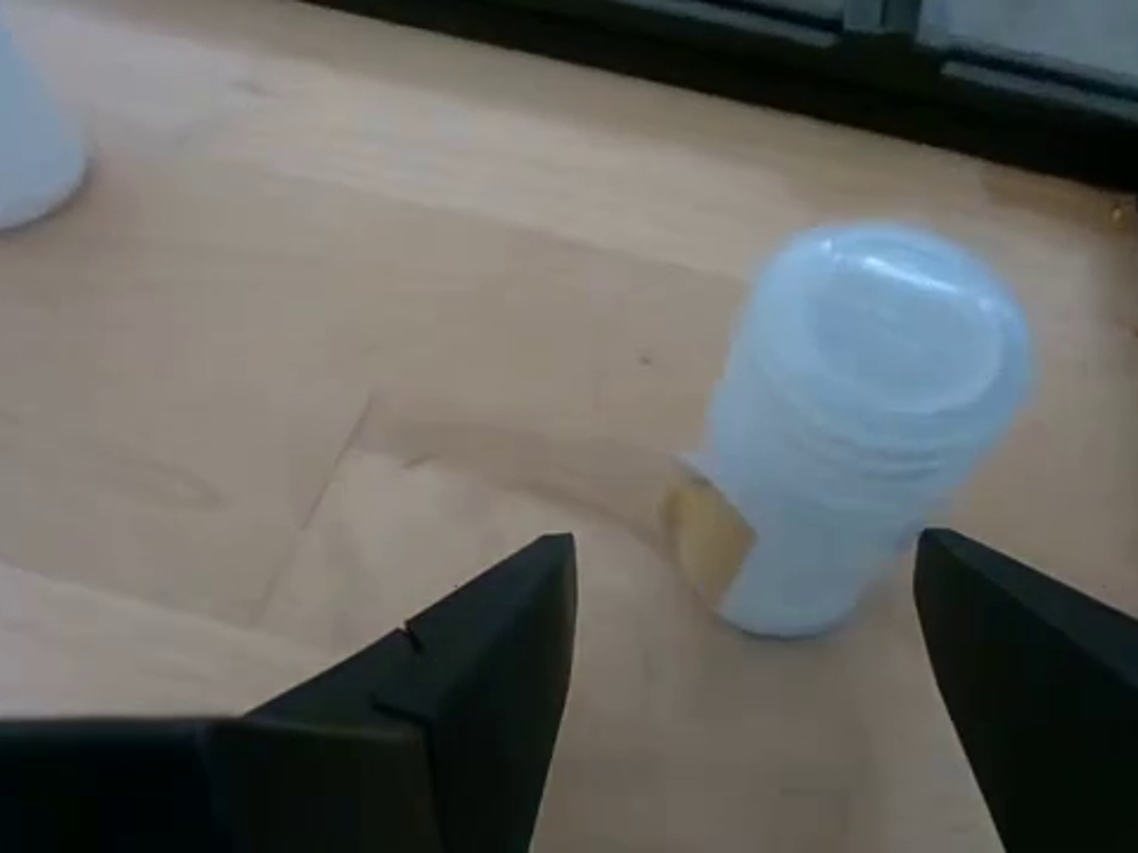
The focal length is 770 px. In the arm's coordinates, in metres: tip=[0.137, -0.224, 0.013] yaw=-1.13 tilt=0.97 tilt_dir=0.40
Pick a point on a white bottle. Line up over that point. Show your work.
White bottle: at (852, 427)
Where the gripper would land: (747, 562)
Gap right in the image ≈ 0.005 m
Gap up in the image ≈ -0.003 m
Image right, in the arm's axes = (cos(yaw), sin(yaw)) = (cos(-1.13), sin(-1.13)) = (0.427, -0.904)
Image up, in the arm's axes = (-sin(yaw), cos(yaw)) = (0.904, 0.427)
Move = gap right × image right + gap up × image up = 0.005 × (0.427, -0.904) + (-0.003) × (0.904, 0.427) = (-0.001, -0.006) m
Goal = tip + move = (0.137, -0.224) + (-0.001, -0.006) = (0.136, -0.230) m
Length of the move = √((-0.001)² + (-0.006)²) = 0.006 m
Lined up before moving (within 0.02 m)? 0.006 < 0.02, so yes
